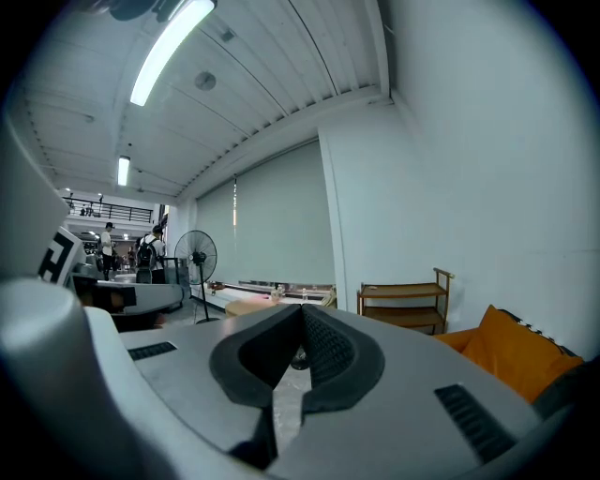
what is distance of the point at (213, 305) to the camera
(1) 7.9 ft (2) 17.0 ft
(1) 7.9 ft
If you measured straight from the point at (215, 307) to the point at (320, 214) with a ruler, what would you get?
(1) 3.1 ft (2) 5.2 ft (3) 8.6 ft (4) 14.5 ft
(3) 8.6 ft
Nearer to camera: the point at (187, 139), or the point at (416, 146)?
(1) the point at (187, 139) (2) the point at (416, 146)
(2) the point at (416, 146)
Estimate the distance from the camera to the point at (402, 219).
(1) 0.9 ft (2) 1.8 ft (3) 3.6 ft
(3) 3.6 ft
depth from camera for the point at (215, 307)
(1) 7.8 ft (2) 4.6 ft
(1) 7.8 ft
